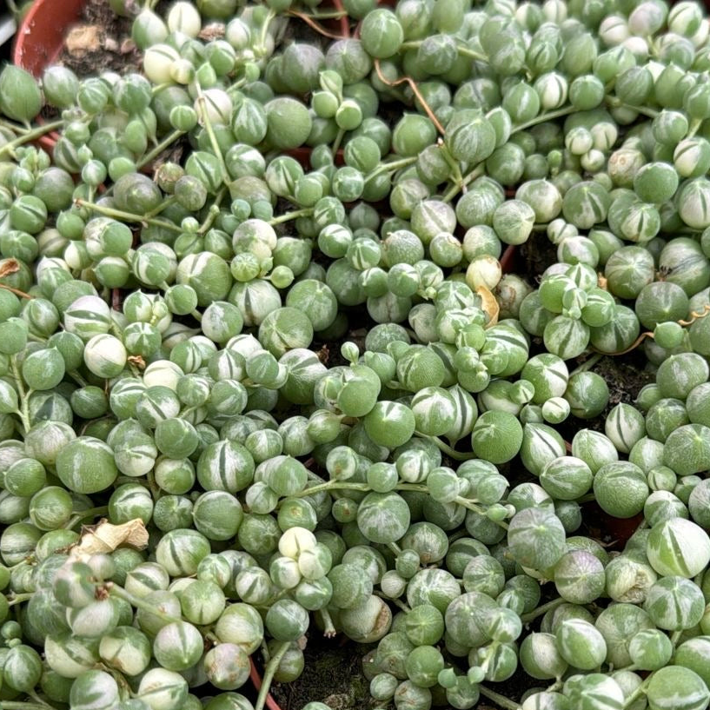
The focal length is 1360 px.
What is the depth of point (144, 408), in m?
0.250
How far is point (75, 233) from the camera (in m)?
0.289
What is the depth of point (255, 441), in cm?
25.5
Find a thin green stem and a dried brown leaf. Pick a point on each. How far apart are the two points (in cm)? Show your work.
Thin green stem: at (6, 151), depth: about 30.9 cm
Dried brown leaf: at (112, 538), depth: about 24.7 cm
Gap across the image: about 9.4 cm
Depth gap = 30.9 - 24.7 = 6.2 cm
Total distance = sqrt(gap across the image^2 + depth gap^2) = sqrt(9.4^2 + 6.2^2) = 11.3 cm
